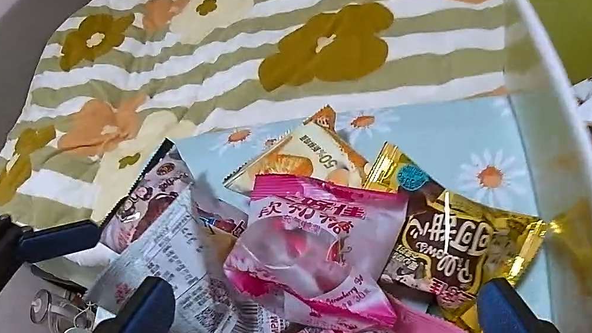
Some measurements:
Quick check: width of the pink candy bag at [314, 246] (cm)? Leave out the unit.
7.0
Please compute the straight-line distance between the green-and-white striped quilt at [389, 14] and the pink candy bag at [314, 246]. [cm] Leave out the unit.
65.7
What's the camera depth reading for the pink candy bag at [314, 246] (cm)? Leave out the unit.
16.1
